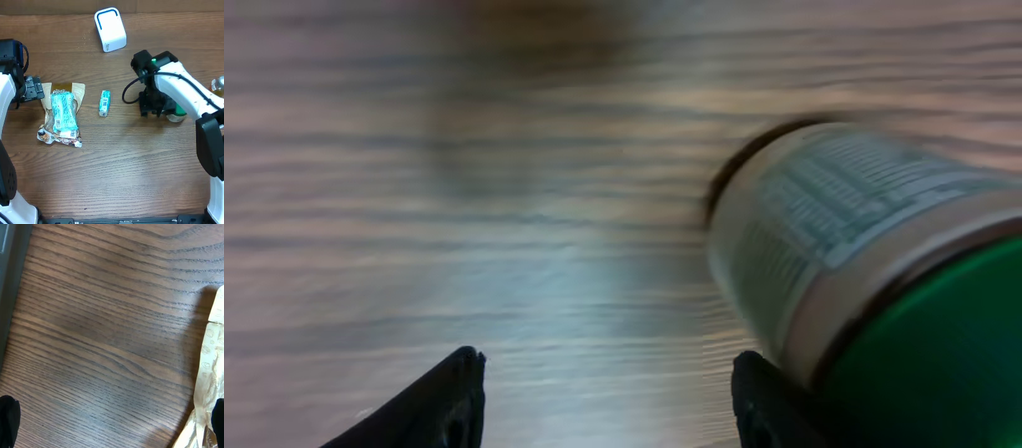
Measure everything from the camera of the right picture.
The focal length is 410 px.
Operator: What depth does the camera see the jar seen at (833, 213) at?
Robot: approximately 87 mm
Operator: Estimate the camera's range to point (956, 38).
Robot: approximately 110 mm
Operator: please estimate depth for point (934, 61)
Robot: approximately 113 mm
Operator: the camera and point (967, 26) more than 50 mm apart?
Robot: yes
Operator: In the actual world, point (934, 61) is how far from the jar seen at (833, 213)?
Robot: approximately 66 mm
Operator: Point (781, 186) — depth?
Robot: approximately 104 mm
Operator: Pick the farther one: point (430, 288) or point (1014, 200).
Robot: point (430, 288)
